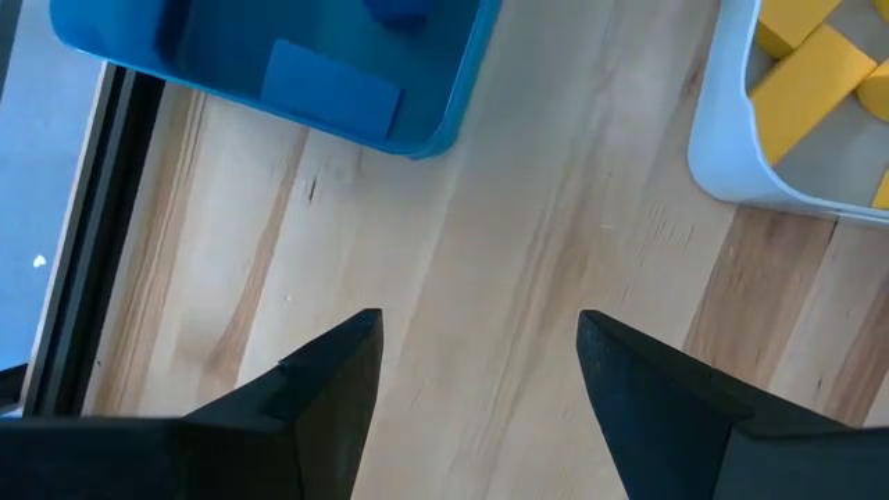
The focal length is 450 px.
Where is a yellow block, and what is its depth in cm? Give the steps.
Pixel: (816, 77)
Endpoints: (776, 65), (825, 116)
Apparent span = sqrt((825 - 776)**2 + (116 - 65)**2) = 71 px
True span ~ 3.0 cm
Depth = focal length * true span / apparent span = 450 * 3.0 / 71 = 19.0 cm
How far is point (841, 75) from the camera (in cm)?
19.0
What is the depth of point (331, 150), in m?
0.248
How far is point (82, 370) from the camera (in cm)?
27.7
